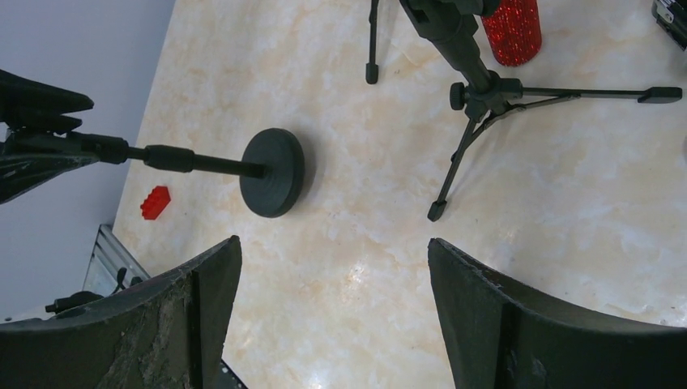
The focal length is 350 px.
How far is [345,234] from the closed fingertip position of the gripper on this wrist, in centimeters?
24.9

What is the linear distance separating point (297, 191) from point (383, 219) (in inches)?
4.25

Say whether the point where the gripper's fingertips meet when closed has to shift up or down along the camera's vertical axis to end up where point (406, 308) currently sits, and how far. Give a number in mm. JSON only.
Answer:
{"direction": "down", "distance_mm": 90}

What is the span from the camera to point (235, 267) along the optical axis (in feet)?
0.454

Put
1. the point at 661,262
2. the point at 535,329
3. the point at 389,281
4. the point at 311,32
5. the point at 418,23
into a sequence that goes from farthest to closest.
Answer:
the point at 311,32
the point at 389,281
the point at 661,262
the point at 418,23
the point at 535,329

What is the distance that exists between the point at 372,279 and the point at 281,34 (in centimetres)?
35.9

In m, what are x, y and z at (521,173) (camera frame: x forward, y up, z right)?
(0.299, 0.020, 0.152)

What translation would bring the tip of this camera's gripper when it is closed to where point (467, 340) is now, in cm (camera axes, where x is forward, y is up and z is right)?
(-4.6, -2.2, 4.1)

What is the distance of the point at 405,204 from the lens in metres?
0.358

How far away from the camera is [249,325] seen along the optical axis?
47.3 cm

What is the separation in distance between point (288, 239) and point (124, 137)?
0.526m

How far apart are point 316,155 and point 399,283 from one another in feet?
0.601

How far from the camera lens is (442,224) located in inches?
13.16

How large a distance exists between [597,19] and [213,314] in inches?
13.59

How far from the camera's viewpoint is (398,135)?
370mm

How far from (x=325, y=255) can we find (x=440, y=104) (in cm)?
20.8

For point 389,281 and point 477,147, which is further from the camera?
point 389,281

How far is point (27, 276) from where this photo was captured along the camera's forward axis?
0.703 m

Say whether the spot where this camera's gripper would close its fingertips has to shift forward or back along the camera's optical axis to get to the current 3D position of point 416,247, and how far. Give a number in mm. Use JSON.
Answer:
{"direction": "forward", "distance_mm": 198}

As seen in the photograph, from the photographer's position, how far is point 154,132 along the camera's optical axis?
678mm

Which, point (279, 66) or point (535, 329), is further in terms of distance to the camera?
point (279, 66)

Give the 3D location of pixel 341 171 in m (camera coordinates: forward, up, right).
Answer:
(0.409, 0.030, -0.003)

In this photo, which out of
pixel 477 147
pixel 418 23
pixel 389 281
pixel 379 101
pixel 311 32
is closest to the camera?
pixel 418 23

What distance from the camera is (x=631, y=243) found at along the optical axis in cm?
25.2

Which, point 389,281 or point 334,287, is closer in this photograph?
point 389,281

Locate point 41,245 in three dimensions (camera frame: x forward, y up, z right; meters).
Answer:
(0.705, -0.100, -0.616)

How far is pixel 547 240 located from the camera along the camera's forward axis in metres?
0.283
